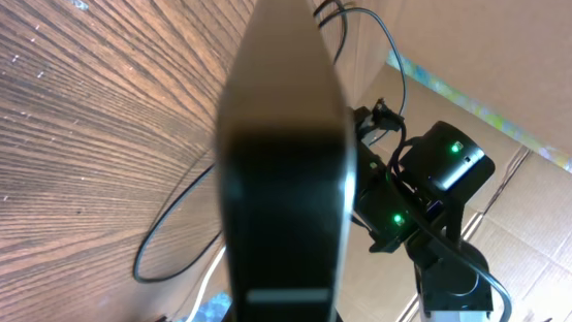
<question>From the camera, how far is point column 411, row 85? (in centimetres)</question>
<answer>I'd estimate 93.7 centimetres.</answer>
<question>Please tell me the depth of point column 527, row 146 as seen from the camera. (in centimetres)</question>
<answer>Somewhere near 86.6 centimetres.</answer>
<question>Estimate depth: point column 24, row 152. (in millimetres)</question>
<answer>About 164 millimetres from the camera.</answer>
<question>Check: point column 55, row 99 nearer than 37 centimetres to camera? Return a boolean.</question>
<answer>true</answer>
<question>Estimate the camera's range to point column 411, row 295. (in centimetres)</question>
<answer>87.1 centimetres or so.</answer>
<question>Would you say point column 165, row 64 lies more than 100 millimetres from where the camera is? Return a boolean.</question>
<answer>true</answer>
